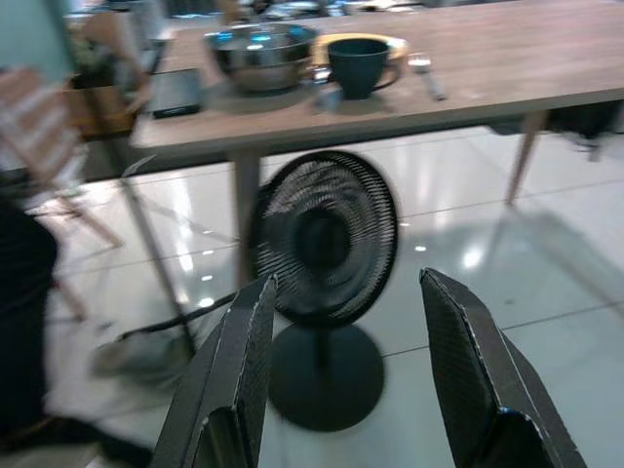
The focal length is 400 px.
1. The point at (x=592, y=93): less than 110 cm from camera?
Yep.
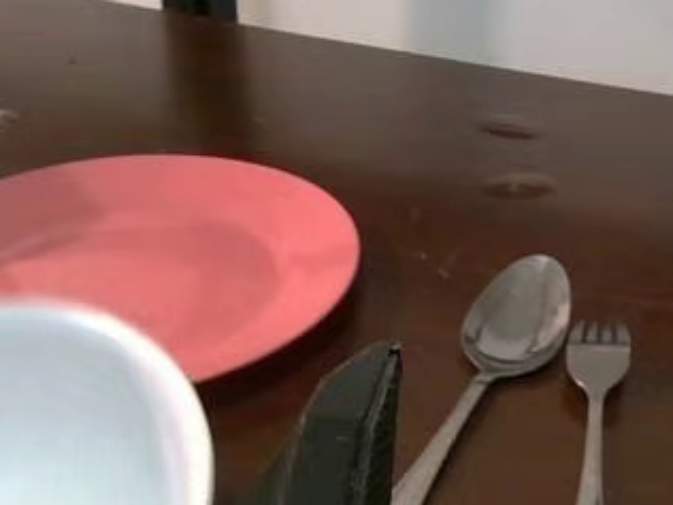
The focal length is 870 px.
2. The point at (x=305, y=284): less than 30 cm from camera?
Nope.
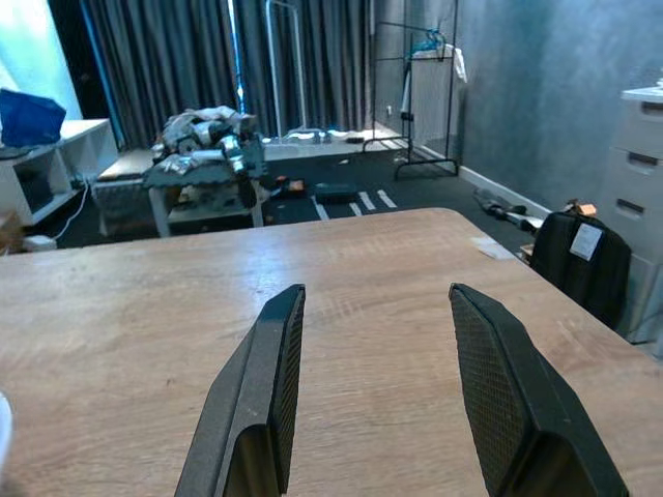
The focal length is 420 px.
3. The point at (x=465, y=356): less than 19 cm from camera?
Yep.
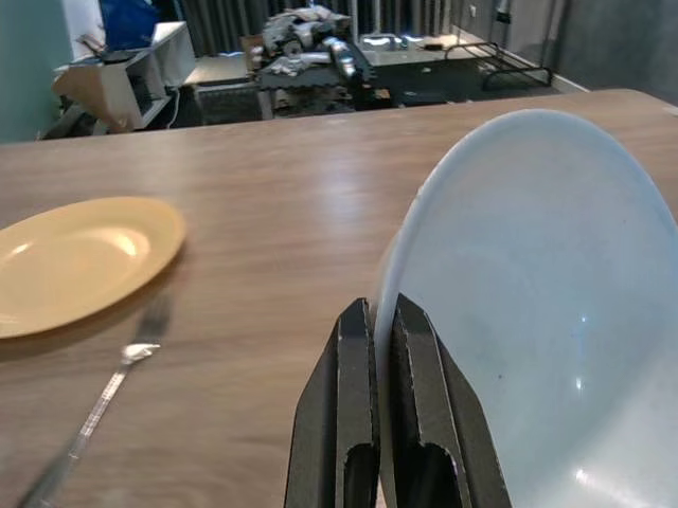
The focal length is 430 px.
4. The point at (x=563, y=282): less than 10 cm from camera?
Nope.
